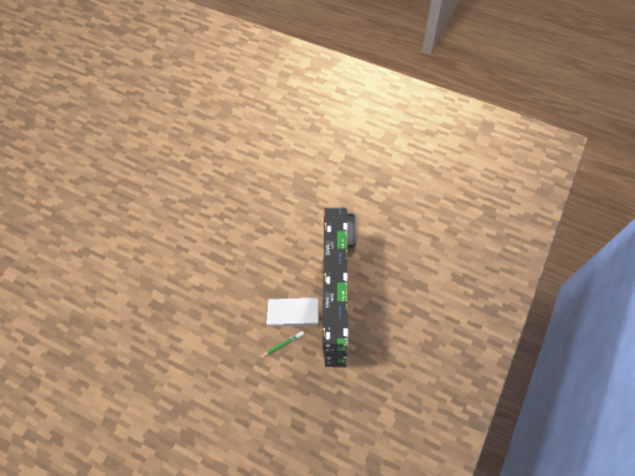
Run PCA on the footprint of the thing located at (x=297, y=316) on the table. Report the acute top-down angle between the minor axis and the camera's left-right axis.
86°
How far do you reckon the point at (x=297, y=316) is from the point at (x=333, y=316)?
6.9 inches
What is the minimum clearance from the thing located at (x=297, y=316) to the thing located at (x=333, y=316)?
0.5 inches
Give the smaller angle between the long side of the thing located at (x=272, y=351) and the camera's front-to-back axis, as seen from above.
65°
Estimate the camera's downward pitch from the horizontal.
65°
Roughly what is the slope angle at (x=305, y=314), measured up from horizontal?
19°
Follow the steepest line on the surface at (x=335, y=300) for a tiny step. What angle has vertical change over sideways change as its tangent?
0°
